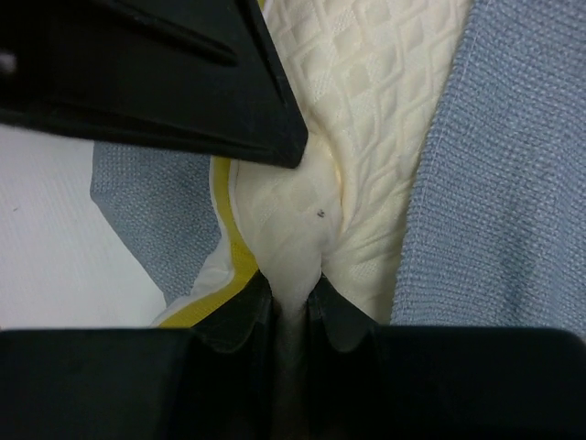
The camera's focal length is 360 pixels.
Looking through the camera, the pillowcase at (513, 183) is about 16.7 centimetres away.
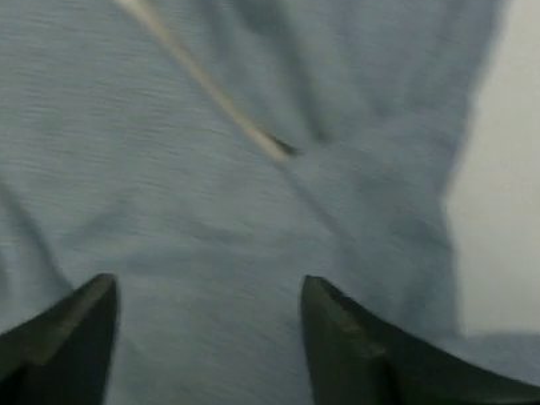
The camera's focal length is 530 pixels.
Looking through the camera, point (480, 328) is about 33.2 centimetres away.
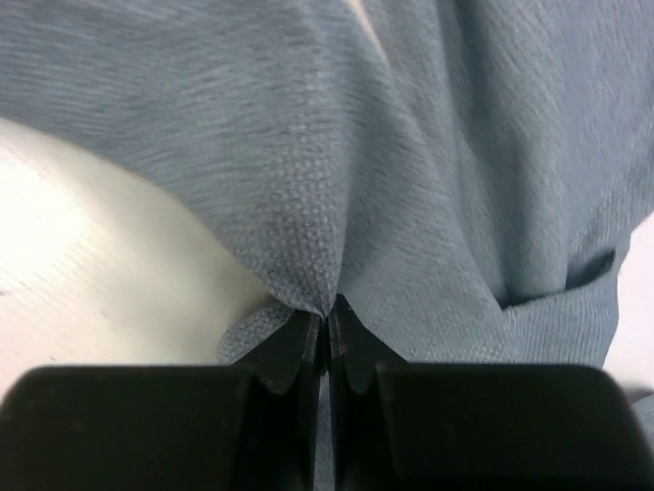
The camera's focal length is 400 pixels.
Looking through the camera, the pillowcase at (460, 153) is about 17.3 centimetres away.
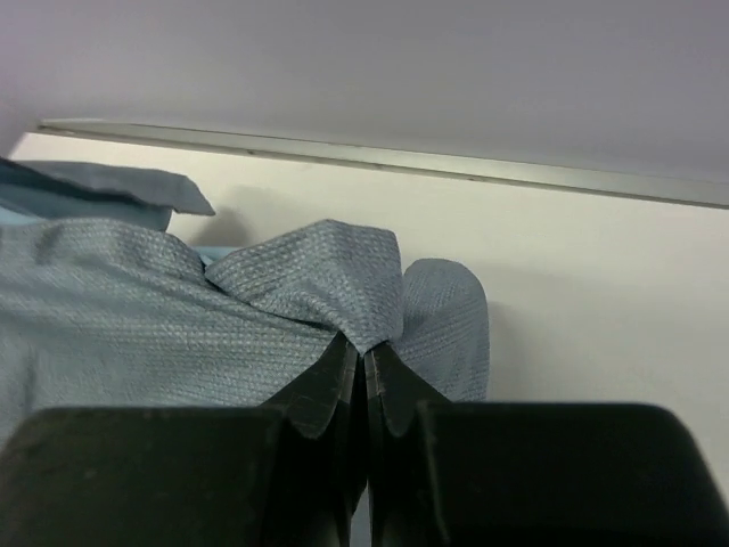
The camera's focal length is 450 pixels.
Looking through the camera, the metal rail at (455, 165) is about 45.0 centimetres away.
